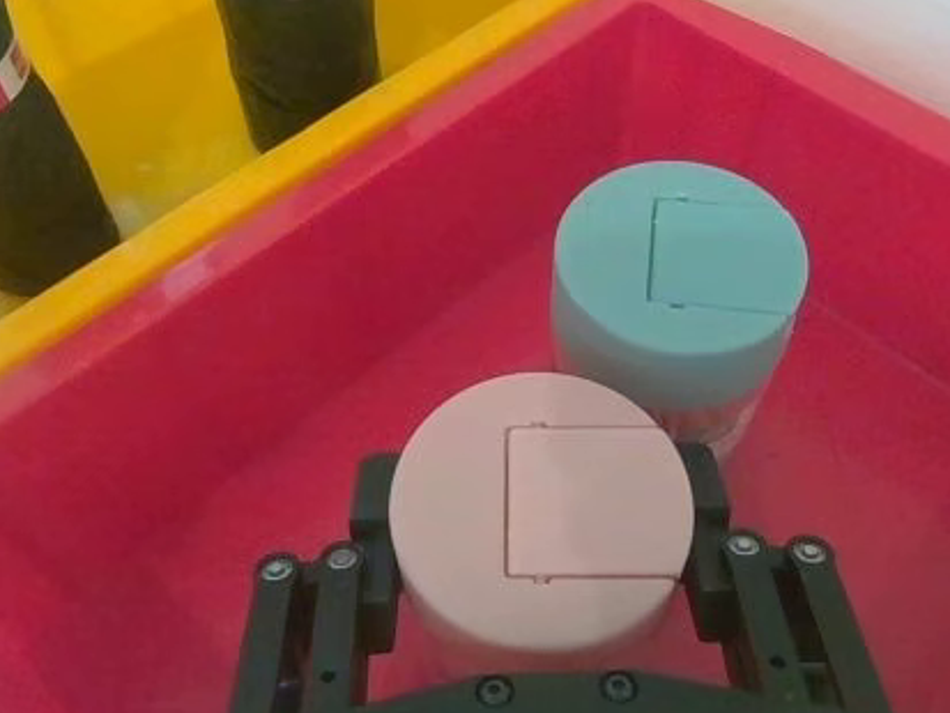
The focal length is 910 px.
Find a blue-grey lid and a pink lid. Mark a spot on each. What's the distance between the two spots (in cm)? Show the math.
Blue-grey lid: at (677, 258), depth ≈ 16.2 cm
Pink lid: at (539, 504), depth ≈ 14.5 cm
Difference in the image plane ≈ 4.8 cm
Depth difference = 16.2 - 14.5 = 1.7 cm
Distance = sqrt(difference in the image plane^2 + depth difference^2) = sqrt(4.8^2 + 1.7^2) = 5.1 cm
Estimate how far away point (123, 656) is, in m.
0.210
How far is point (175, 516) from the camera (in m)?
0.227
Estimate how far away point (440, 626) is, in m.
0.141
